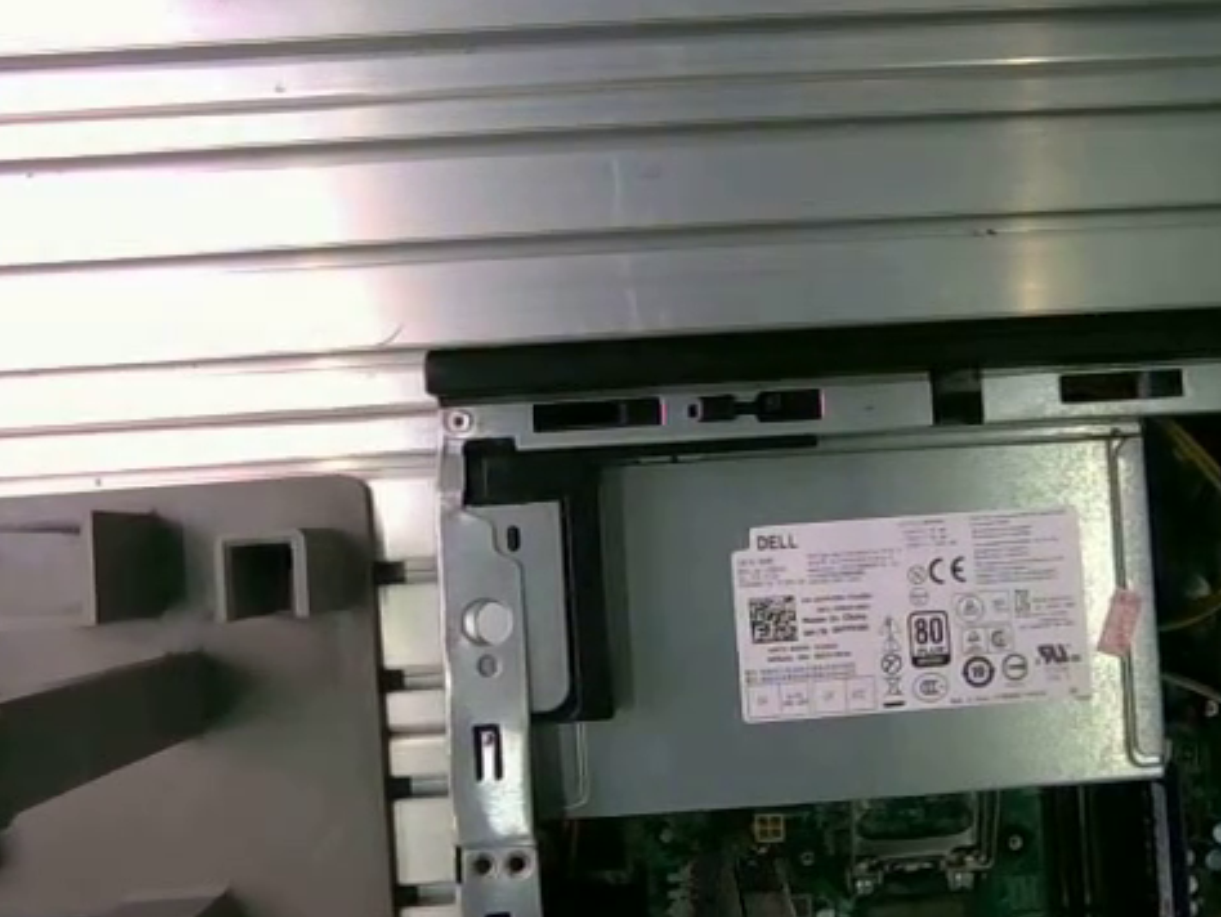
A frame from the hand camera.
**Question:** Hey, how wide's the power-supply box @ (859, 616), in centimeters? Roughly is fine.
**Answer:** 8 cm

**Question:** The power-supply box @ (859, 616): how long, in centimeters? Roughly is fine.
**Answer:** 12 cm

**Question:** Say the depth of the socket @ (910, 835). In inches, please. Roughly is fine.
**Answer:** 14 in

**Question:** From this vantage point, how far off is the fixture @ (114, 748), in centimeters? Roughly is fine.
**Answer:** 31 cm

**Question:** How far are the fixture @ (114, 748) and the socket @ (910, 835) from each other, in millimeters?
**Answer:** 263 mm

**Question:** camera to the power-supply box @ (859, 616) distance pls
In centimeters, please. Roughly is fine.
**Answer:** 22 cm

